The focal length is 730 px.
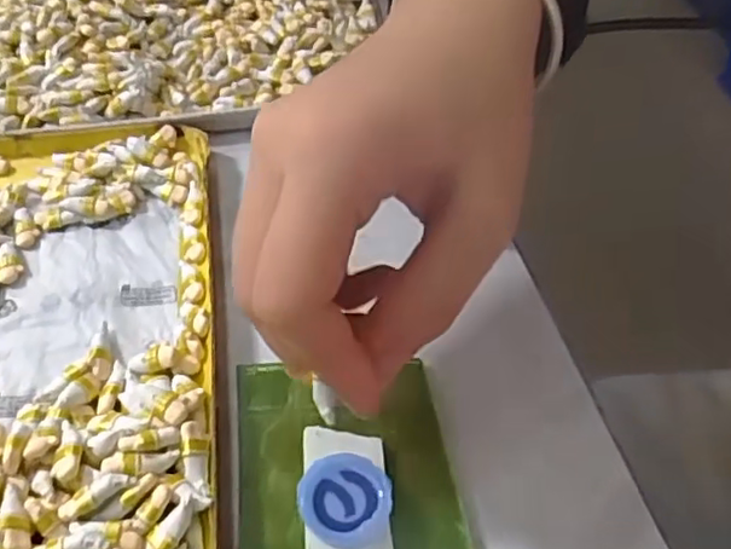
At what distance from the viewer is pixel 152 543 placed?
20.1 cm

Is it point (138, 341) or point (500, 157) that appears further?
point (138, 341)

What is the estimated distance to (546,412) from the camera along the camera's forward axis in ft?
0.828

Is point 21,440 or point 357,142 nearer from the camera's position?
point 357,142

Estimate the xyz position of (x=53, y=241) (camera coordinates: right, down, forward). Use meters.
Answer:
(-0.127, -0.013, 0.288)

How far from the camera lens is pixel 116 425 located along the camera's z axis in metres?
0.223

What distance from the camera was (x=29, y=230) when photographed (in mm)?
285

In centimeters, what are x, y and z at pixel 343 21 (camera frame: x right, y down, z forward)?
(-1.2, -13.0, 37.2)

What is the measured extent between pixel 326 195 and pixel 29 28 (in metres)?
0.255

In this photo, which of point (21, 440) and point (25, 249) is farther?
point (25, 249)

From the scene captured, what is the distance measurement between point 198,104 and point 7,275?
0.394 feet

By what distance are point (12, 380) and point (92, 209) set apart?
0.078 meters

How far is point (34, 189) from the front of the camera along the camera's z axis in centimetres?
30.4

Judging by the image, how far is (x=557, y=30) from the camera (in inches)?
9.09

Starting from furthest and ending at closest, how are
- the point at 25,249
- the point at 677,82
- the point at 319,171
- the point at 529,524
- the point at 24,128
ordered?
the point at 677,82 > the point at 24,128 > the point at 25,249 > the point at 529,524 > the point at 319,171

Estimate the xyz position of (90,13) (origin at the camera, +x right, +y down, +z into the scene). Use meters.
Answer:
(-0.141, -0.133, 0.359)

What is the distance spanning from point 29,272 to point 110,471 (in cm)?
10.4

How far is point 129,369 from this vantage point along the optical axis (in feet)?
0.802

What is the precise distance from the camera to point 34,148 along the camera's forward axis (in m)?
0.317

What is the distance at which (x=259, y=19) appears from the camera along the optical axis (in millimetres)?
374

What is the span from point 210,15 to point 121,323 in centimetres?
19.6

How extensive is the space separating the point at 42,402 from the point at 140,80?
0.527 ft

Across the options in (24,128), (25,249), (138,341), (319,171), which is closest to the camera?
(319,171)
